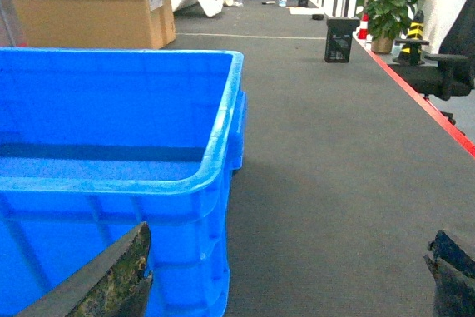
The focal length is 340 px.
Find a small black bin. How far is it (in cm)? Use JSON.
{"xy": [341, 38], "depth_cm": 103.5}
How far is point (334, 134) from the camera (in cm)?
65.2
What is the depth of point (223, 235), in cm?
30.2
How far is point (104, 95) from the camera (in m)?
0.505
